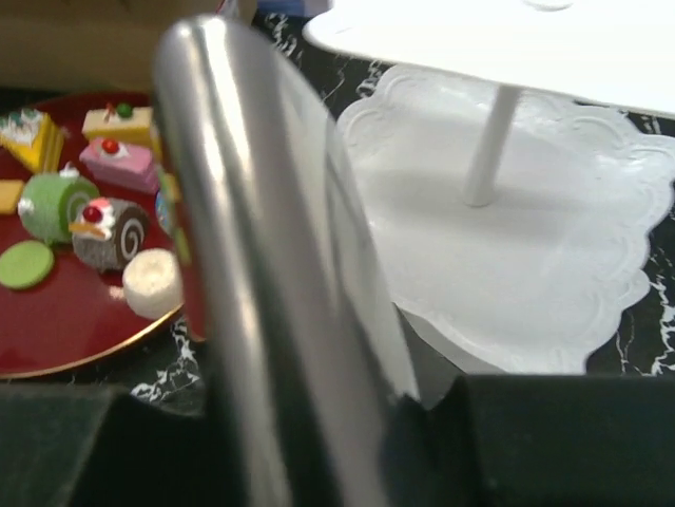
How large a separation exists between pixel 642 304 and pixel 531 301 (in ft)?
0.711

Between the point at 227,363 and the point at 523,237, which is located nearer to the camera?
the point at 227,363

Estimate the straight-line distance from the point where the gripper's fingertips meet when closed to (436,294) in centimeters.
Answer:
9.8

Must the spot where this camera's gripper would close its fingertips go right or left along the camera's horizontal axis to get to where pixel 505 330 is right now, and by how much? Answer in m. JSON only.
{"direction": "right", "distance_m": 0.080}

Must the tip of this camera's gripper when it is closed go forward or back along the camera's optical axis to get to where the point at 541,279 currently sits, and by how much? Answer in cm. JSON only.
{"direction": "forward", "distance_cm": 8.5}

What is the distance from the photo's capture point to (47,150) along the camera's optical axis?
454mm

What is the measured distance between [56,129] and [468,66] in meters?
0.467

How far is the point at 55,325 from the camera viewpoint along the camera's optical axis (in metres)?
0.380

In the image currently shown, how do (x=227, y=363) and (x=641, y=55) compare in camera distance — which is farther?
(x=641, y=55)

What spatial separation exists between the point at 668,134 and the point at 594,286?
0.365 metres

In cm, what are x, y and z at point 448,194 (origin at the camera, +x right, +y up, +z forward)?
(6.7, 3.5, 27.2)

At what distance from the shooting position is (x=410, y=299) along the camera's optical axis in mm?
233

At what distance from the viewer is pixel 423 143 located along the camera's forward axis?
29.0cm

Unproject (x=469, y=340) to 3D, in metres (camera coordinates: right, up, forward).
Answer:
(0.064, -0.042, 0.217)

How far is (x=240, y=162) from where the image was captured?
79 mm

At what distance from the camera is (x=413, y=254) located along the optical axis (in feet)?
0.820

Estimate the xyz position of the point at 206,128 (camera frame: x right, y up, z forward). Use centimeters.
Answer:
(-2.2, 2.2, 8.1)

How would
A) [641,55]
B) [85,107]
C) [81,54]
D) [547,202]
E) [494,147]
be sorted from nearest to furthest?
[641,55] → [494,147] → [547,202] → [81,54] → [85,107]

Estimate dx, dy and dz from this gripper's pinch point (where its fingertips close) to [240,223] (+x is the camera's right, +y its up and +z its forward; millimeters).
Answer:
(-19, 24, -73)

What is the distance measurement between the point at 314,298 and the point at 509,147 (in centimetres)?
25.2

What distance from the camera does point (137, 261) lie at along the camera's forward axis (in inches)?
14.83

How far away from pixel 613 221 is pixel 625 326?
0.163m

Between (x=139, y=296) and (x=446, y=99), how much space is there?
0.892ft

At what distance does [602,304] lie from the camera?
22.1 cm

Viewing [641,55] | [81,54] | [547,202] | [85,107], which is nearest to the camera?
[641,55]

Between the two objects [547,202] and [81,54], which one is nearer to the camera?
[547,202]

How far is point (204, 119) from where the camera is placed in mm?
81
